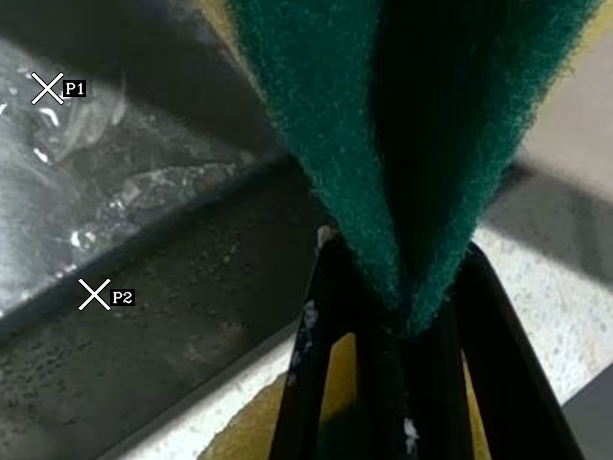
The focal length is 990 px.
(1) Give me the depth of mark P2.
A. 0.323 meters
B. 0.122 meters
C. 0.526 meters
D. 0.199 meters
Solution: C
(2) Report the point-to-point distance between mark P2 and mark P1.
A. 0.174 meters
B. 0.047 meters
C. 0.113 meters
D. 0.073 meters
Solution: C
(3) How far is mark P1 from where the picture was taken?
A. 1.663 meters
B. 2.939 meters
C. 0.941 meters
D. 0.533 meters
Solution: D
